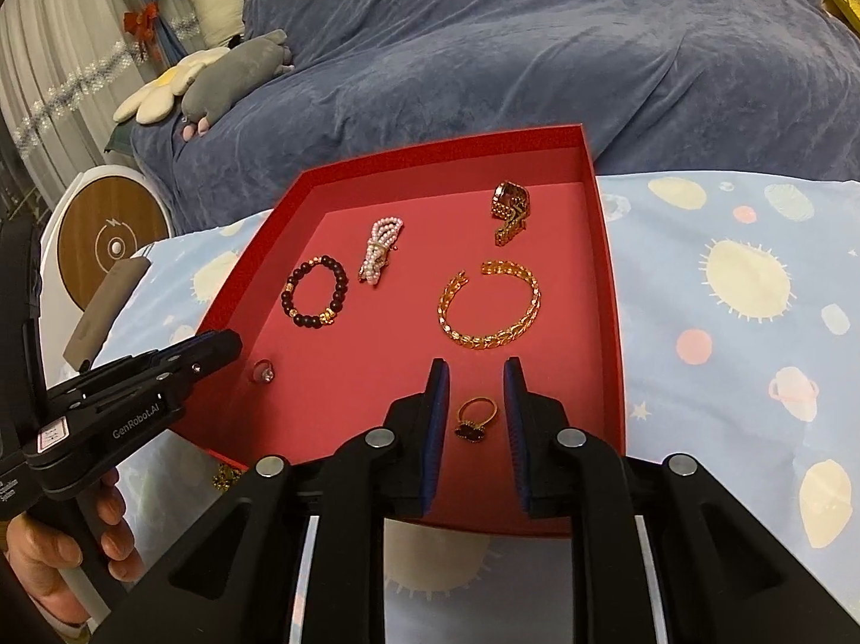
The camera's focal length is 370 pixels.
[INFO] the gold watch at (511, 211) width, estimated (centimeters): 3
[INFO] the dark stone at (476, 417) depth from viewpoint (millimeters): 164
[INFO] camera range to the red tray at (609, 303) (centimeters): 14
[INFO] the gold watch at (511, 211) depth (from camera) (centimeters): 24
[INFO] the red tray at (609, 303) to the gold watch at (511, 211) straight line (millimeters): 122
